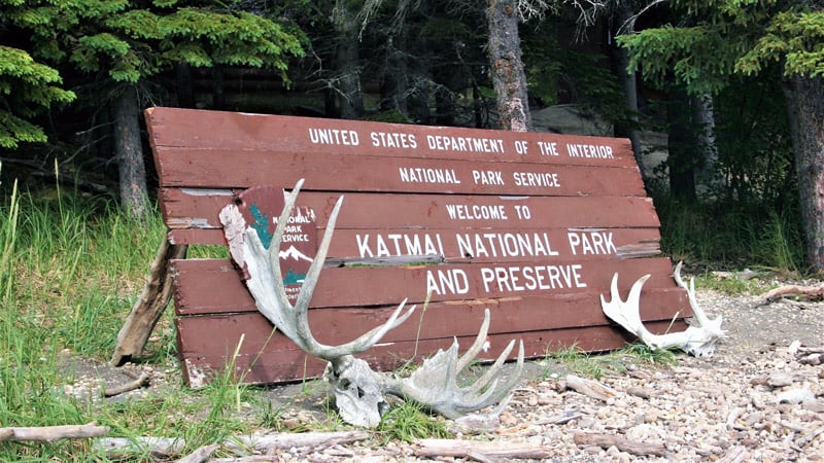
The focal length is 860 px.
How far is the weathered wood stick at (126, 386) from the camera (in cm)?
492.2
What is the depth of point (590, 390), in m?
5.512
